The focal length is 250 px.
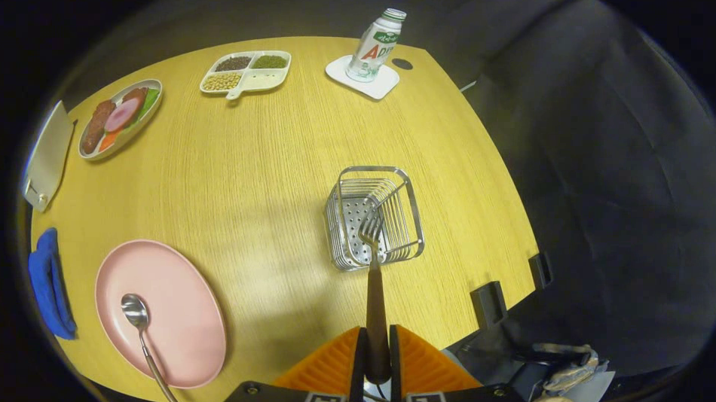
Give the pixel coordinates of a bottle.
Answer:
(377, 45)

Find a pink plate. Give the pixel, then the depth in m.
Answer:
[185, 306], 0.204 m

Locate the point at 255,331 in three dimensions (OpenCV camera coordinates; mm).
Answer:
(-121, 161, 223)

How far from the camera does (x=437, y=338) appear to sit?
10.78 inches

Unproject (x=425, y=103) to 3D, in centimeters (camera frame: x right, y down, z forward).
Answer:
(13.9, -24.9, 48.9)

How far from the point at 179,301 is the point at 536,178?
34.87 inches

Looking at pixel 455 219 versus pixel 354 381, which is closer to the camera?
pixel 354 381

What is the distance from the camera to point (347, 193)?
1.003 ft

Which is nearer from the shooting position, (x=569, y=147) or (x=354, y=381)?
(x=354, y=381)

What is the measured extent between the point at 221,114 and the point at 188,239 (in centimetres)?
23.0

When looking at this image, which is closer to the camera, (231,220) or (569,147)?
(231,220)

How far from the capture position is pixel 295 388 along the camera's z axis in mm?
65

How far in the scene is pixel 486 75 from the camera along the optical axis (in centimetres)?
64.6

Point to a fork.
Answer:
(373,269)

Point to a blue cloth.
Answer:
(50, 284)

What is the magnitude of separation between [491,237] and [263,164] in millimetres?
387

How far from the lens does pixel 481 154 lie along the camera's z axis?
473 millimetres

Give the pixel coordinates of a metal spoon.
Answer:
(142, 333)

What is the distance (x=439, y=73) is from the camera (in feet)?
1.936

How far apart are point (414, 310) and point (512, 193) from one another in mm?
365

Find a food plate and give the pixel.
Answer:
(119, 117)

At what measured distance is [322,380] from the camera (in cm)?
7.2

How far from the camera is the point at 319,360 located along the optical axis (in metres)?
0.089
